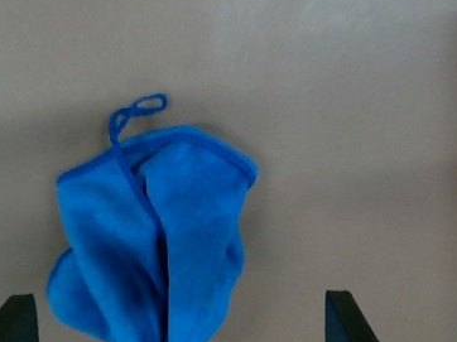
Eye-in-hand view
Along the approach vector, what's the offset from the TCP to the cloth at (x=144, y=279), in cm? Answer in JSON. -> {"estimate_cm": 9}
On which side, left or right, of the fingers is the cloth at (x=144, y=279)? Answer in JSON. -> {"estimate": "left"}
